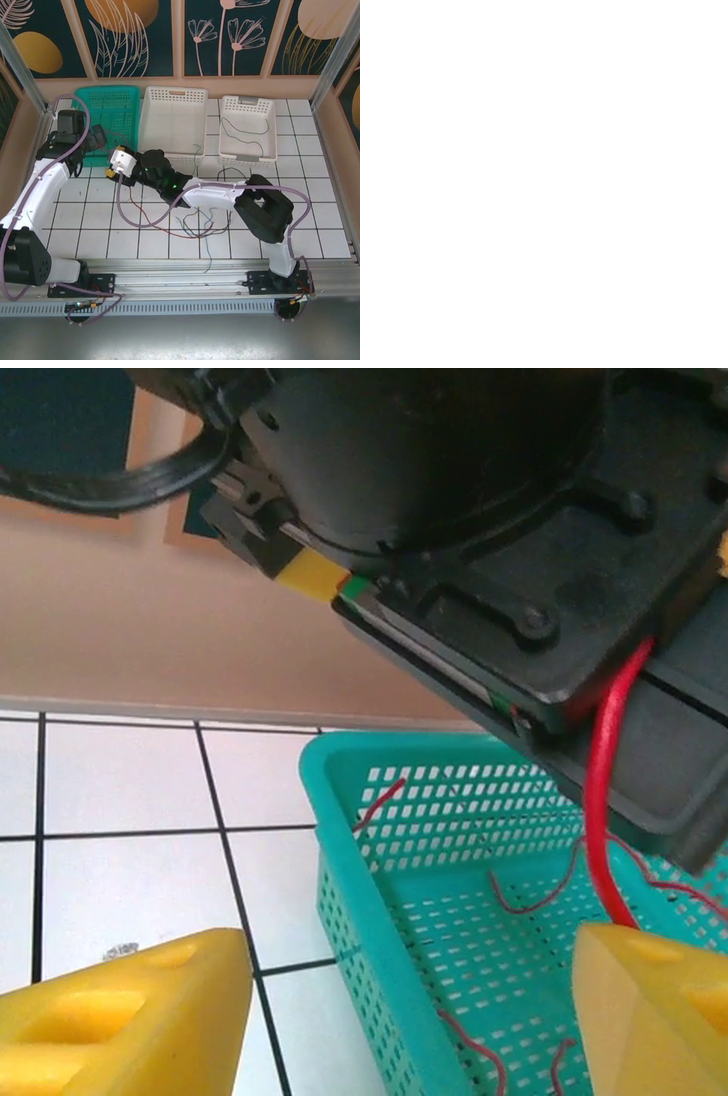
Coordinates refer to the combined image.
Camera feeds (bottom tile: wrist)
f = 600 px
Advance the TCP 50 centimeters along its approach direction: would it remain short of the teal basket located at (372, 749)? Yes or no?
no
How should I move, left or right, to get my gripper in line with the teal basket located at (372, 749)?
left
